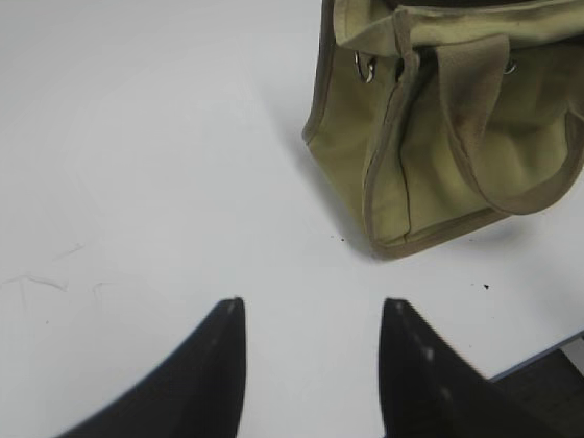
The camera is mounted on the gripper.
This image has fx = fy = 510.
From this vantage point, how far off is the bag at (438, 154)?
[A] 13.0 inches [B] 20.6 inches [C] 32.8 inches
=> A
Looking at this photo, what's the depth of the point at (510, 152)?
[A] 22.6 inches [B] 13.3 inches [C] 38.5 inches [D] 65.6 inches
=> B
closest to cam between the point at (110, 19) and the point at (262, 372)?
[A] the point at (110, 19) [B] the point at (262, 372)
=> B
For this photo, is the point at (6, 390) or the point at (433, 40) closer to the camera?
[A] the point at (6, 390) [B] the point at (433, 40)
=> B
